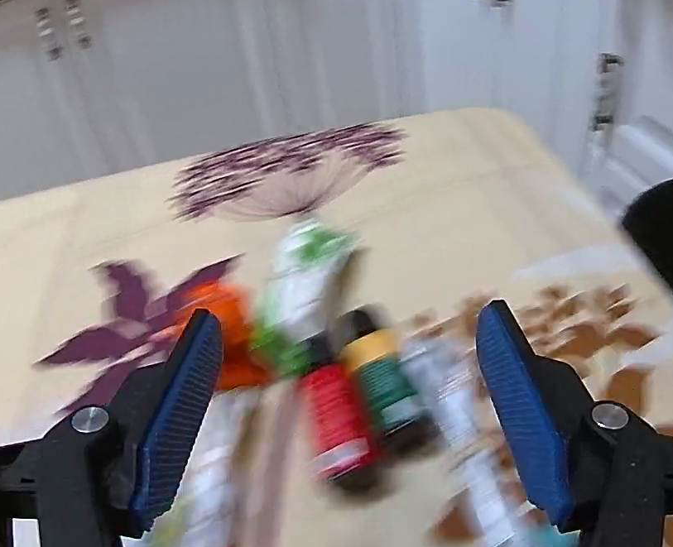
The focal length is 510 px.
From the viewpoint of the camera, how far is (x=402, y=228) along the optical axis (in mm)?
298

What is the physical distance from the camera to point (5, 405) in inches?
9.20

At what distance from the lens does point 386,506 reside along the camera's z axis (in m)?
0.19

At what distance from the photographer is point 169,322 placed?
0.882 feet

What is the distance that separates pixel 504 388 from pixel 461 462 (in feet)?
0.31

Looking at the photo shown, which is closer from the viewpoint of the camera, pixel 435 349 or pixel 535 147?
pixel 435 349

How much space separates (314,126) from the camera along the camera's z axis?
3.950 ft

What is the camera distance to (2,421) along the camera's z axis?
0.740 feet

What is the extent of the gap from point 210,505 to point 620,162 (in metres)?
0.69

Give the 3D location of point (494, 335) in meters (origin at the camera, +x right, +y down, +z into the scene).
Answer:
(0.035, 0.015, 0.111)

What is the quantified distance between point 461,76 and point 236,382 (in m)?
0.96

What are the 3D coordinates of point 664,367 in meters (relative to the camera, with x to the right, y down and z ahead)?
(0.153, 0.051, 0.202)

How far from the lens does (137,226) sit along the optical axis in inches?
13.14

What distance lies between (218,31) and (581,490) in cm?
108.5

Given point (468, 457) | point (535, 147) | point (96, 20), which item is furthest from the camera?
point (96, 20)

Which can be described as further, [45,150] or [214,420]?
[45,150]

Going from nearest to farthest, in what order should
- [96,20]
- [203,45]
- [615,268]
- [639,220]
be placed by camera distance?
[615,268], [639,220], [96,20], [203,45]

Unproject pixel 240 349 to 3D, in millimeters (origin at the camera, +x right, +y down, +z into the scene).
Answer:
(-42, 35, 223)

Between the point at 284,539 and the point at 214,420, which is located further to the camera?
the point at 214,420

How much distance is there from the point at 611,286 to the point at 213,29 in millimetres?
971

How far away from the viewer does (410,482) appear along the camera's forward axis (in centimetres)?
19.3

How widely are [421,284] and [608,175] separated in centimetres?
56.3

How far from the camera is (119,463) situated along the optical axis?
74mm
